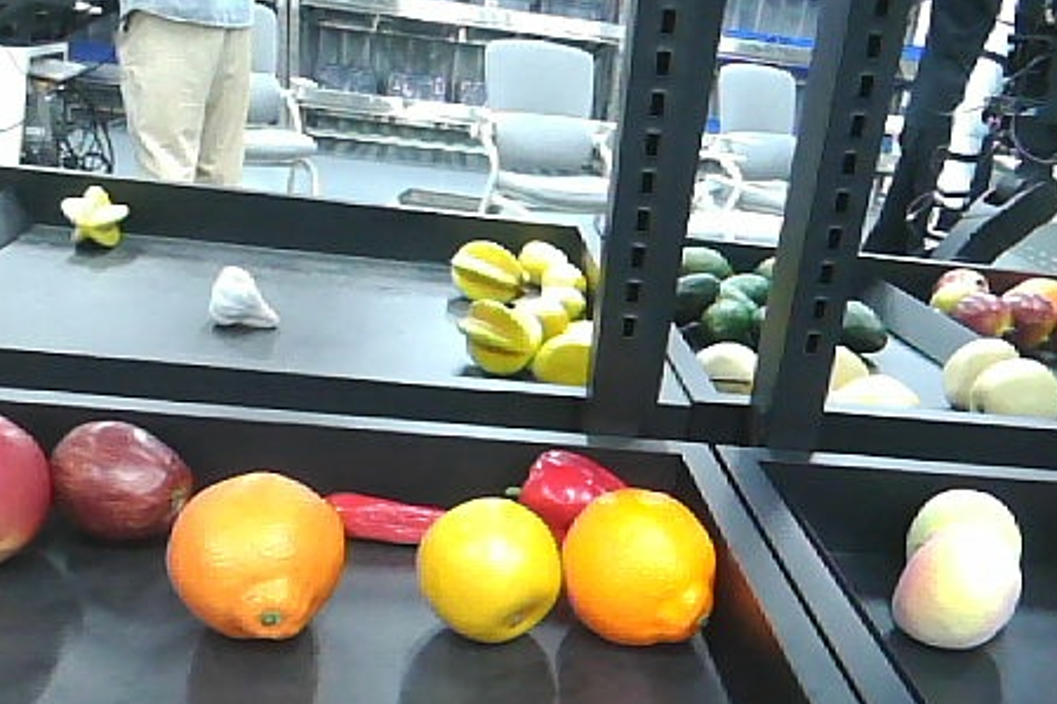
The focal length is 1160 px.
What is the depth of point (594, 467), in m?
0.801
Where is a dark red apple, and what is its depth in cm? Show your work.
Pixel: (123, 483)
Endpoints: (85, 528), (147, 431)
Size in pixels = √((147 - 85)² + (528 - 431)²) = 115 px
Actual size ≈ 7.1 cm
Distance from the camera = focal length × actual size / size in pixels = 1160 × 7.1 / 115 = 71.6 cm
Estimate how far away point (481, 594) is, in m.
0.652
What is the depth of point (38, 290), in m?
1.252
